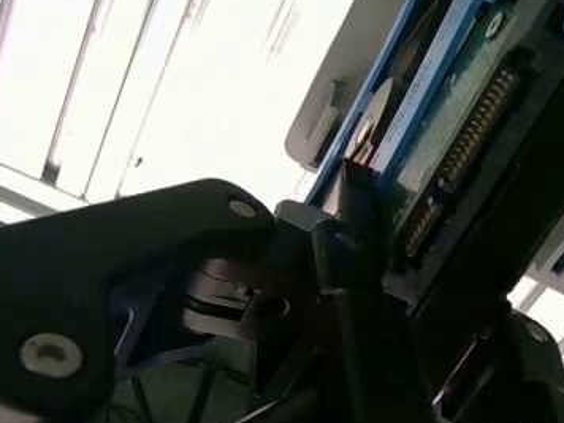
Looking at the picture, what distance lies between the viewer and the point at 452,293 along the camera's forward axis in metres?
0.115

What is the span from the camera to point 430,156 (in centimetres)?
12.6

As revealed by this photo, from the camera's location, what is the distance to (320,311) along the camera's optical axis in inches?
3.81

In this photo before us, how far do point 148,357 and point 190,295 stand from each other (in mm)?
12

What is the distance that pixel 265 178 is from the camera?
35.4 centimetres

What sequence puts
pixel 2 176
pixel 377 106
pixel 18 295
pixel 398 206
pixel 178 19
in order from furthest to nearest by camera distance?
pixel 2 176 → pixel 178 19 → pixel 377 106 → pixel 398 206 → pixel 18 295

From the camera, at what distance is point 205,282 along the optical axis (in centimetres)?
10.7

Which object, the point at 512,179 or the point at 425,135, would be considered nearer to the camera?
the point at 512,179

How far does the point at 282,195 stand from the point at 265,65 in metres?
0.071

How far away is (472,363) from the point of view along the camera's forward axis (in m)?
0.120

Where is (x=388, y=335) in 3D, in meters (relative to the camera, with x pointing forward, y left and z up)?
(0.090, -0.016, -0.018)

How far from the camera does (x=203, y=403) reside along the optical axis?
1423 mm

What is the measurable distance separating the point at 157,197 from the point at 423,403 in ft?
0.176

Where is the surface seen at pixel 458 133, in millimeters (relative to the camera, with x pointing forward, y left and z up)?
(115, -33, 14)

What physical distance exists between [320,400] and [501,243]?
0.157 ft

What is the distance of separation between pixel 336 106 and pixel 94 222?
24.2 centimetres

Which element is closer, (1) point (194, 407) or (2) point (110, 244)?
(2) point (110, 244)

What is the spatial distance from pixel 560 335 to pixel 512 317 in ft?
0.954

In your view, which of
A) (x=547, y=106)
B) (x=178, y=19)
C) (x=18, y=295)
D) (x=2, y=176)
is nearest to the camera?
(x=18, y=295)

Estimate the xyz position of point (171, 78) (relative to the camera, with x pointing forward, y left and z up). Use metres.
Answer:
(0.337, 0.055, 0.067)

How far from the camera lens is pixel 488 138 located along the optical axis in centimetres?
10.9

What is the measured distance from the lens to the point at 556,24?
102 mm
